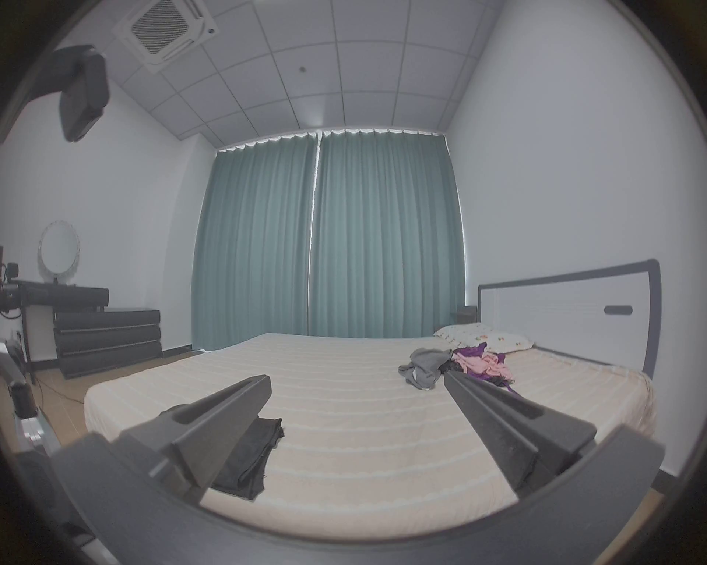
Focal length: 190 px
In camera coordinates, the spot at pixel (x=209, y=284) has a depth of 2.06 m.
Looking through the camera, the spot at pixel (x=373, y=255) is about 1.98 m away.
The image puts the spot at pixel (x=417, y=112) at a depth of 1.75 m.
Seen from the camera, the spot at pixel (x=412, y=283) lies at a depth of 1.95 m.
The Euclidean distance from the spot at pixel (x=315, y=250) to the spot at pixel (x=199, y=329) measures 1.86 m.
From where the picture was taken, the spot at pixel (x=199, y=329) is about 2.03 m away.
